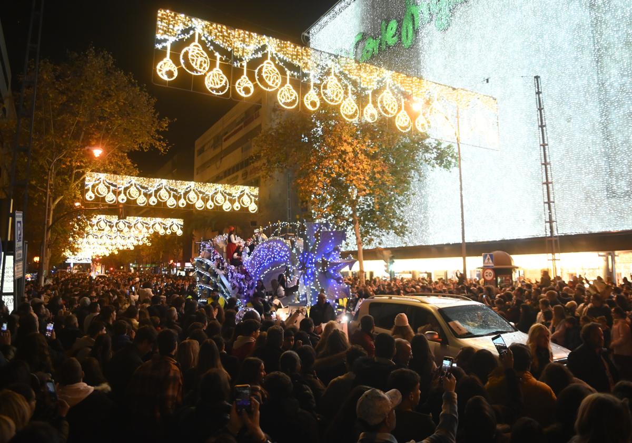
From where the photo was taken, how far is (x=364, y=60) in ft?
138

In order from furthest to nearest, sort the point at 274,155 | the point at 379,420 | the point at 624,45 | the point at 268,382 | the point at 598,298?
the point at 274,155, the point at 624,45, the point at 598,298, the point at 268,382, the point at 379,420

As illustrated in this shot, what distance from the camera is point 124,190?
31.0 meters

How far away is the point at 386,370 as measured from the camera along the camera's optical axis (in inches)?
186

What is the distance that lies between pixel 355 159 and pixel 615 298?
16.8m

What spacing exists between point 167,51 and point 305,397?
11.6 m

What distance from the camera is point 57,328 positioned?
8.42m

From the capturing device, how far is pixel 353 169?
82.7 feet

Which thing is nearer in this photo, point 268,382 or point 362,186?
point 268,382

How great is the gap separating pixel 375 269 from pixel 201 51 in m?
28.3

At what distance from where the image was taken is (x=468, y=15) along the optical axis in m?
31.2

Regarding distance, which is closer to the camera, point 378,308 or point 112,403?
point 112,403

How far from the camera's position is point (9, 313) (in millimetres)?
11961

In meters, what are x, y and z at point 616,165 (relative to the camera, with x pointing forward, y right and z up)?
(22.56, 13.82, 2.55)

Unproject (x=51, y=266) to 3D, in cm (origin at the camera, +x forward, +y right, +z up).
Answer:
(7419, -3993, -673)

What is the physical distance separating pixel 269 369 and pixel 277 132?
2351 cm

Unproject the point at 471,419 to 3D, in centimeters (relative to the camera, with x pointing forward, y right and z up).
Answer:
(333, 105, -134)

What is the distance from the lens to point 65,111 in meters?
25.3

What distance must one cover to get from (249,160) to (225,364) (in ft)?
186

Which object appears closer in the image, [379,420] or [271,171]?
[379,420]

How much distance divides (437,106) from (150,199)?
19.9 meters

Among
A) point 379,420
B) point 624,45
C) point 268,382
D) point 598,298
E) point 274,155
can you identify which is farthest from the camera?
point 274,155

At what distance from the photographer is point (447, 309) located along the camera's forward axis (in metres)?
8.24
